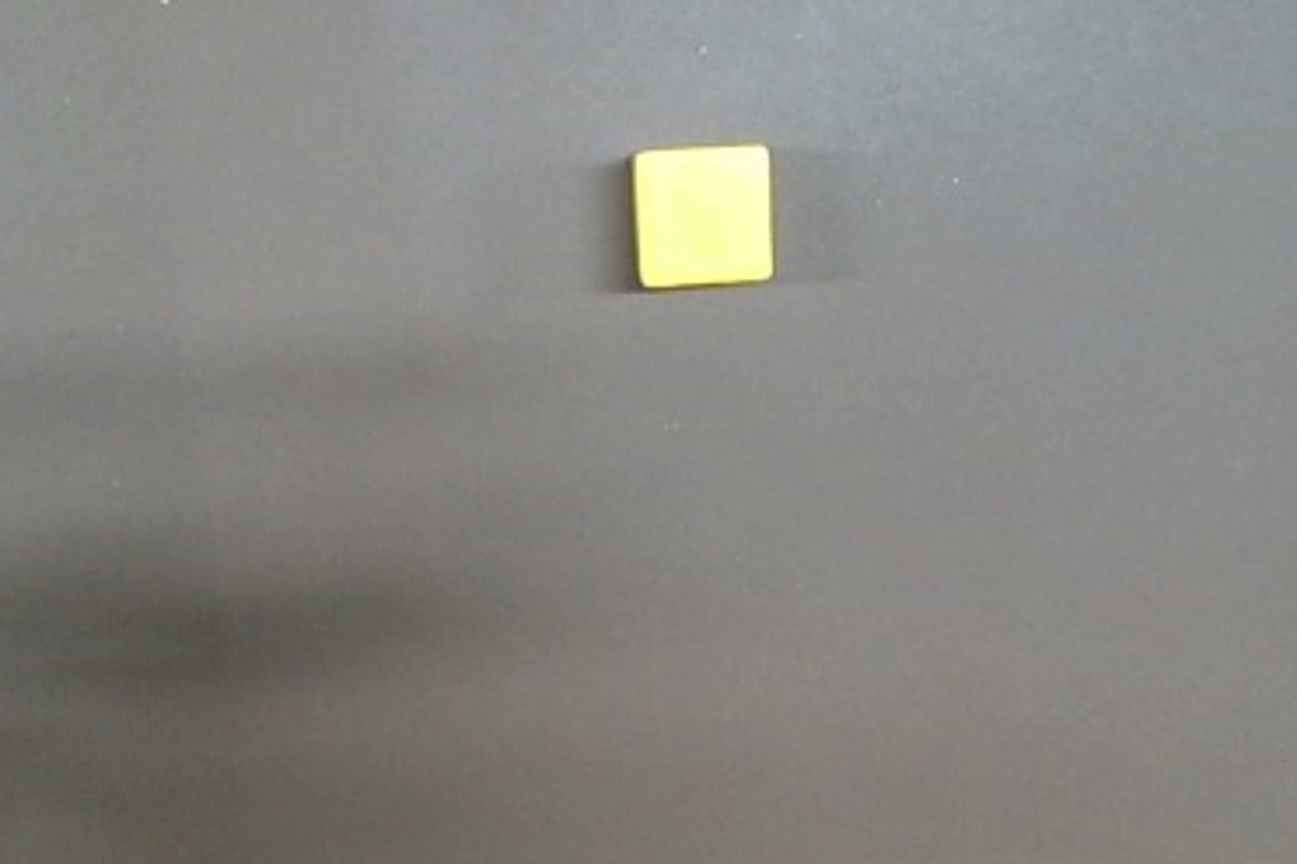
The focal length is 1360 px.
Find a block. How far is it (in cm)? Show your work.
Position in the image: (700, 197)
Edges: (700, 147), (707, 283)
Size in pixels = sqrt((707 - 700)**2 + (283 - 147)**2) = 136 px
Real size ~ 5.1 cm
Depth = focal length * real size / size in pixels = 1360 * 5.1 / 136 = 51.0 cm
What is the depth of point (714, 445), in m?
0.576
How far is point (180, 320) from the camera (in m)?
0.565
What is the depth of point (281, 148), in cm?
54.7
